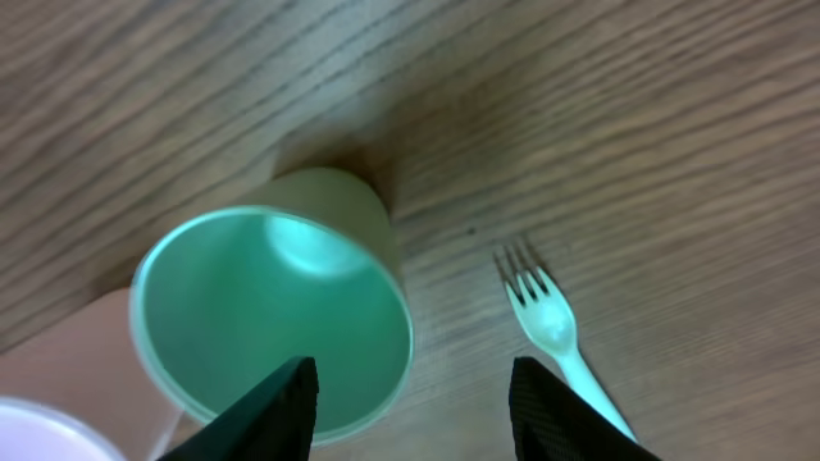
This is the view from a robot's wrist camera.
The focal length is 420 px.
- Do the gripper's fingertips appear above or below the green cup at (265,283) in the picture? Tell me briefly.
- In the picture, the gripper's fingertips are below the green cup at (265,283).
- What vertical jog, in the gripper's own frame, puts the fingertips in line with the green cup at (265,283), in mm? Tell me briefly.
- It's 22 millimetres down.
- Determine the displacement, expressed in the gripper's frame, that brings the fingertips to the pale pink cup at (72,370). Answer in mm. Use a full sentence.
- It's 113 millimetres to the left, 30 millimetres down and 34 millimetres forward.
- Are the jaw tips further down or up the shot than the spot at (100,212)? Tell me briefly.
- In the shot, the jaw tips appear further down.
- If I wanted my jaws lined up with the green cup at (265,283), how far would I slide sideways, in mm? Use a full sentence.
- The left/right displacement of the green cup at (265,283) relative to the tool tip is 59 millimetres to the left.
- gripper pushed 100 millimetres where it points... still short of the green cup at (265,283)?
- no
